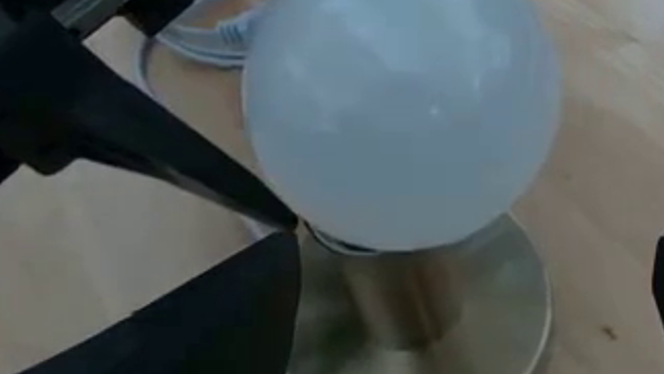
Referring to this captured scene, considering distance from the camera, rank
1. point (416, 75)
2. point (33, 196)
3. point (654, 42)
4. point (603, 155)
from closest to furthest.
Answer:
point (416, 75) → point (603, 155) → point (654, 42) → point (33, 196)

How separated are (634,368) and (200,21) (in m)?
0.278

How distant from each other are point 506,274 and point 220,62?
0.631 ft

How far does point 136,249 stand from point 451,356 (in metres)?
0.146

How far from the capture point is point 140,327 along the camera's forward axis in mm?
76

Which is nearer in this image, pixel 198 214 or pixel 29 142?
pixel 29 142

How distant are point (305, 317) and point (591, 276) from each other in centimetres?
10.2

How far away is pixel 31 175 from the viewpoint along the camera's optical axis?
13.24 inches

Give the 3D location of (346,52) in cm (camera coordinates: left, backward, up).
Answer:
(-0.3, -10.9, 2.2)

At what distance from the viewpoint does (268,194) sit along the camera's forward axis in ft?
0.556

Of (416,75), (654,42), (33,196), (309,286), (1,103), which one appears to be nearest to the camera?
(416,75)

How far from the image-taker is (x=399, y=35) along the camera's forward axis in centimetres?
10.6

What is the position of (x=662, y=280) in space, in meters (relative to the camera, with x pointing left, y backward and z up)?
(-0.054, -0.104, -0.015)

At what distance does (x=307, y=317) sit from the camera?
233 mm

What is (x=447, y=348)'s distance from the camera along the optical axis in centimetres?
21.3

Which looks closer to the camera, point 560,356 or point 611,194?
point 560,356

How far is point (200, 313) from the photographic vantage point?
79 millimetres

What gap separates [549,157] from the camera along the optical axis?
0.882ft

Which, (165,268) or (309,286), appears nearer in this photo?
(309,286)

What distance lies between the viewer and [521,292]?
0.219m

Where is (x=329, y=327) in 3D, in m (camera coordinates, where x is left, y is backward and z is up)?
(0.000, -0.228, -0.046)

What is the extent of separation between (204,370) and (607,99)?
0.825 ft

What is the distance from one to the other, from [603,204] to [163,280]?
0.176 metres
